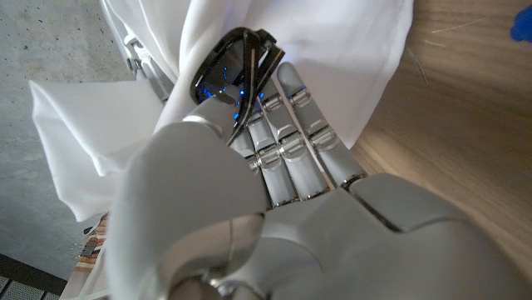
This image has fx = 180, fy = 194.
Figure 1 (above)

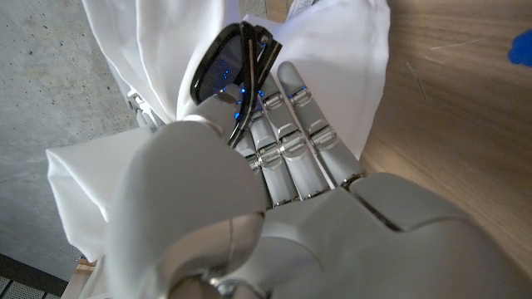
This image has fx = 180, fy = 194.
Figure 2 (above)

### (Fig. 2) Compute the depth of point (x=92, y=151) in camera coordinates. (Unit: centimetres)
Around 12.2 centimeters

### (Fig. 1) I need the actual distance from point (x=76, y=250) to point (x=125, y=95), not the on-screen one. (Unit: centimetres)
Around 140.8 centimeters

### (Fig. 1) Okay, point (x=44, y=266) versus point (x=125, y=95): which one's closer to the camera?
Point (x=125, y=95)

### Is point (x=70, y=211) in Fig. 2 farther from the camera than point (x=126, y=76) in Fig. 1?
Nope

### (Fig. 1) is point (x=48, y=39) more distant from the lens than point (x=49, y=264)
Nope

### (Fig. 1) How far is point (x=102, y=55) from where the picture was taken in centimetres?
Around 57.6 centimeters

